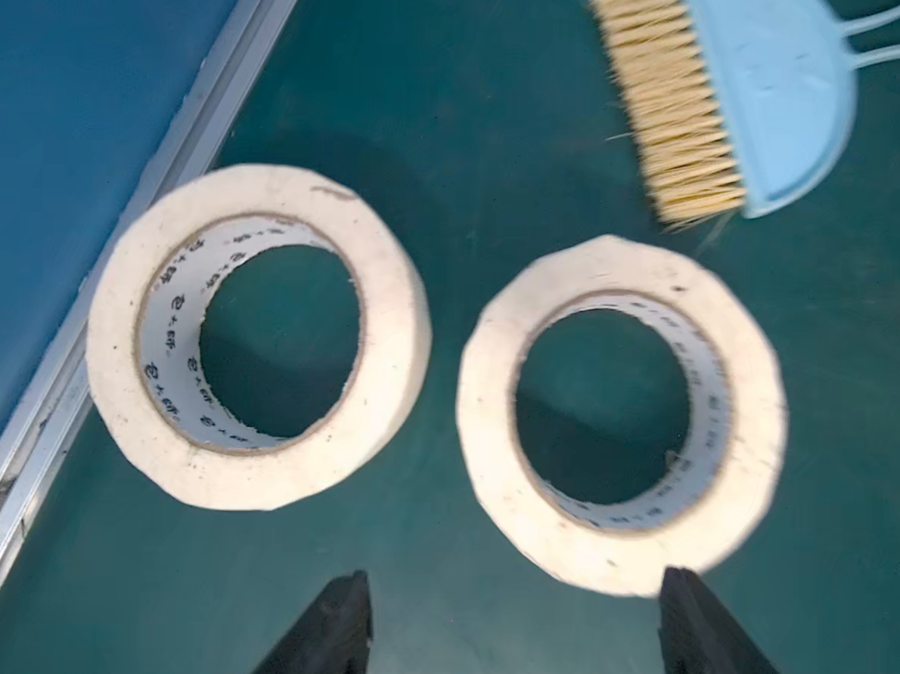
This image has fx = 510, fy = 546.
Input: Should the operator aim the camera further right or left to frame the light-blue hand brush @ (744, 76) in the middle?
Output: right
Input: Hit the metal rail @ (203, 114) from its left side, as seen in the image: would it move toward the picture's middle?
Output: yes
Input: Dragging the mouse pointer from the metal rail @ (203, 114) to the light-blue hand brush @ (744, 76) in this image, which way would it move, left or right?
Output: right
